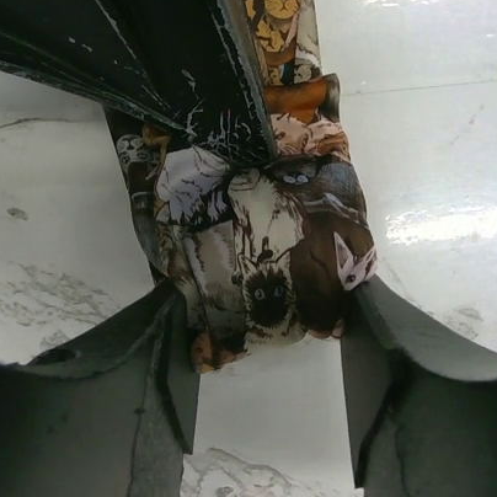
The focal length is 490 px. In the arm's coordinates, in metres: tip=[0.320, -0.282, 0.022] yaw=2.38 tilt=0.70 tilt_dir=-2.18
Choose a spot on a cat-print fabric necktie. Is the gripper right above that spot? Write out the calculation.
Cat-print fabric necktie: pixel (265, 247)
Where the gripper would land: (273, 264)
Offset right in the picture ≈ 0.002 m
Offset up in the picture ≈ 0.013 m
Picture right, in the arm's axes = (cos(yaw), sin(yaw)) = (cos(2.38), sin(2.38)) = (-0.724, 0.690)
Picture up, in the arm's axes = (-sin(yaw), cos(yaw)) = (-0.690, -0.724)
Move = offset right · picture right + offset up · picture up = 0.002 · (-0.724, 0.690) + 0.013 · (-0.690, -0.724) = (-0.010, -0.008) m
Target = tip + move = (0.320, -0.282) + (-0.010, -0.008) = (0.310, -0.290) m
Length of the move = √((-0.010)² + (-0.008)²) = 0.013 m
Lined up (within 0.02 m)? 0.013 < 0.02, so yes
